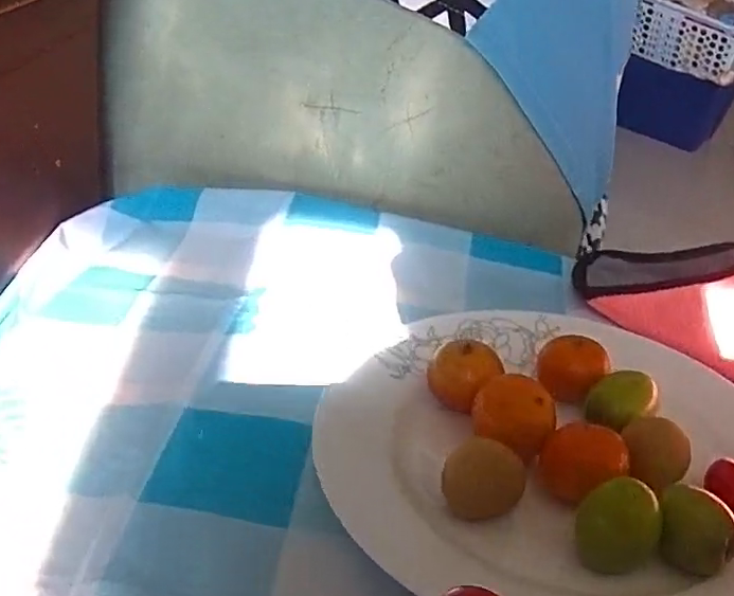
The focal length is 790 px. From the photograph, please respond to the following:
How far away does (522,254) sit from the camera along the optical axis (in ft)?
1.532

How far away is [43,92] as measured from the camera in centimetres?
39.5

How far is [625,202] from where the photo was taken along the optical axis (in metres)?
1.453

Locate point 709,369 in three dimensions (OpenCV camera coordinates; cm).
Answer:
(16.3, 3.1, 35.4)

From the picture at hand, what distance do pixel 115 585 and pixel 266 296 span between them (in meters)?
0.191

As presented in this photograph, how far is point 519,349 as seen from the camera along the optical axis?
1.189 ft

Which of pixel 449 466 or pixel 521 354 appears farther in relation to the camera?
pixel 521 354

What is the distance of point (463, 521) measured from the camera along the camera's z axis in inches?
10.45

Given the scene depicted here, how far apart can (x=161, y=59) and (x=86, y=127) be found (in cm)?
6.1

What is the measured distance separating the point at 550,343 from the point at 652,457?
7.5 centimetres

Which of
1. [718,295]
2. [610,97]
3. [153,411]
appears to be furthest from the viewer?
[610,97]

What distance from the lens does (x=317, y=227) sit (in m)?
0.467

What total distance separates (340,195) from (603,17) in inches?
7.55

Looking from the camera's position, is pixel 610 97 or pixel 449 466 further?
pixel 610 97

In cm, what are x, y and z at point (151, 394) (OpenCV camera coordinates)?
(-9.2, 3.8, 32.9)

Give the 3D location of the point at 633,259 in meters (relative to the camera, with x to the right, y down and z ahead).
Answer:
(0.161, -0.026, 0.465)

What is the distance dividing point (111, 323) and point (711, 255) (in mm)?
340

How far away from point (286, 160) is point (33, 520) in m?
0.289

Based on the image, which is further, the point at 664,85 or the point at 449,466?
the point at 664,85

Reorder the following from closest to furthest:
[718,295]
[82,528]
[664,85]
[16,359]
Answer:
[82,528] → [16,359] → [718,295] → [664,85]

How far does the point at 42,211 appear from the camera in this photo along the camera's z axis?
424mm

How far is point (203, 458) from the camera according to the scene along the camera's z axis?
293 mm

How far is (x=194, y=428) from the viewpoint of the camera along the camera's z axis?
0.310m
